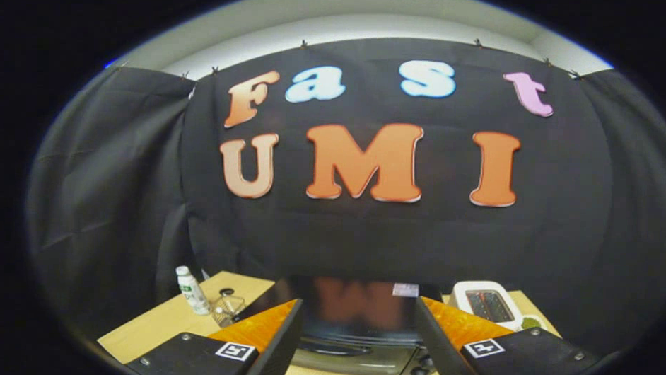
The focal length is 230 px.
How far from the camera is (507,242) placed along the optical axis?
0.619 meters

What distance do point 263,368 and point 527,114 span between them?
958 mm

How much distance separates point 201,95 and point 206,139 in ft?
1.063

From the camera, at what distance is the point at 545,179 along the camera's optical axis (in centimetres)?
56.0

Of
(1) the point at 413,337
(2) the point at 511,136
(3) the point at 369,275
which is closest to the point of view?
(1) the point at 413,337

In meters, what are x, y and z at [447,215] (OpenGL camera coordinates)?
(0.377, -0.096, -0.690)

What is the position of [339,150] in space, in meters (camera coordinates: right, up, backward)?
(0.018, 0.147, -0.788)

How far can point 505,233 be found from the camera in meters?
0.622

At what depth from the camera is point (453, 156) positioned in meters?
0.672

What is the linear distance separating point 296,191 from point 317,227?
173 mm

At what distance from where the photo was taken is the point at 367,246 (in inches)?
30.93

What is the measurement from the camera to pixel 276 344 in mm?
79

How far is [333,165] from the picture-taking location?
2.624ft

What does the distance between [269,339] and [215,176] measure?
1067mm

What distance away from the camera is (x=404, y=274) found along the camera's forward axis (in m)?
0.747

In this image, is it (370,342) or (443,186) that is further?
(443,186)

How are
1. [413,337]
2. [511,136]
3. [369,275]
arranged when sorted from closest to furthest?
[413,337]
[511,136]
[369,275]

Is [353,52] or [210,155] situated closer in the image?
[353,52]

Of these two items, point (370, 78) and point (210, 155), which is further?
point (210, 155)

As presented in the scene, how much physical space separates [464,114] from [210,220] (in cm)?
121.0

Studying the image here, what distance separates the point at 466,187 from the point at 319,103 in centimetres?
61.0

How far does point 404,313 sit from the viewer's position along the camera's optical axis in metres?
0.330

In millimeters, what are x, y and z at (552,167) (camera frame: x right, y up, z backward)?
(767, 132, -545)
